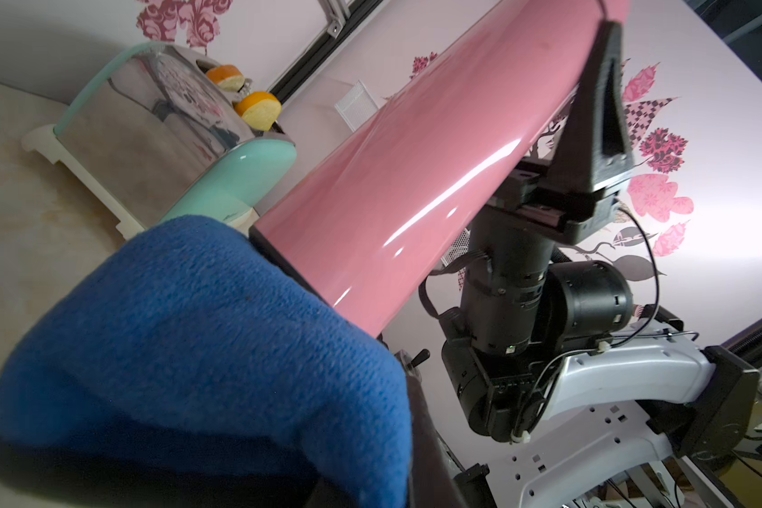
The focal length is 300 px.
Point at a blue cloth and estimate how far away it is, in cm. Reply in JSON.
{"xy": [198, 343], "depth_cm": 6.2}
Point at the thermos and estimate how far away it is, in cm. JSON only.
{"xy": [412, 179], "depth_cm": 10.4}
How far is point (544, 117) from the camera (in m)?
0.14
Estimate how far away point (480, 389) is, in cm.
24.8
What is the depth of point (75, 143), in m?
0.33
